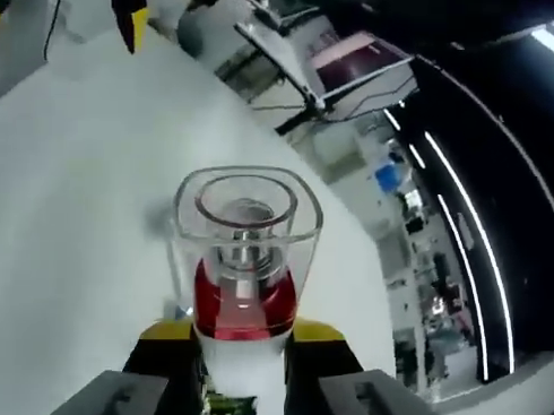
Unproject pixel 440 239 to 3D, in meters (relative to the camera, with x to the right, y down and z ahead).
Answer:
(3.076, 0.551, 3.696)

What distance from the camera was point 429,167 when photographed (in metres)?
3.995

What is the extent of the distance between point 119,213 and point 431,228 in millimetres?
4825

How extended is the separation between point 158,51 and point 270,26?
0.444 m

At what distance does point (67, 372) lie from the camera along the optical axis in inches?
3.24

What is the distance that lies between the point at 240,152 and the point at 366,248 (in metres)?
0.680

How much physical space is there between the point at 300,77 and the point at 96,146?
0.440 metres

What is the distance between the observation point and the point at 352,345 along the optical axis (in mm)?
444

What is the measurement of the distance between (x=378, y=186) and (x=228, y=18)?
2332 mm

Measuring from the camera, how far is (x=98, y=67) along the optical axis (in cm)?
20.0

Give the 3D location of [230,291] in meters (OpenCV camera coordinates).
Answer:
(-0.015, 0.027, 0.074)

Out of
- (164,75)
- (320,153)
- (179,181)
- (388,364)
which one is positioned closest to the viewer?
(179,181)

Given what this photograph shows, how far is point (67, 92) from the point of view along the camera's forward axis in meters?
0.156

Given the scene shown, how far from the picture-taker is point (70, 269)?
0.395 ft

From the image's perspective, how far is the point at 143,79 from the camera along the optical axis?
261 millimetres

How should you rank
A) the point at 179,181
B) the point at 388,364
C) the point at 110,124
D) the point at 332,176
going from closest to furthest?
the point at 110,124, the point at 179,181, the point at 388,364, the point at 332,176

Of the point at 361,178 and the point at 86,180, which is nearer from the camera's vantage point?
the point at 86,180

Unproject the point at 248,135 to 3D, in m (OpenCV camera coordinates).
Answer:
(-0.053, -0.138, 0.442)

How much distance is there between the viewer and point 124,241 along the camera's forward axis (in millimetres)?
170

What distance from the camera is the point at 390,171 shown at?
2.801 meters

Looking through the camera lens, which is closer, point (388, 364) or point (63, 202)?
point (63, 202)

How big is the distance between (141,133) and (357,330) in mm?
582

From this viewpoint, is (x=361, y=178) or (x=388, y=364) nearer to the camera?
(x=388, y=364)
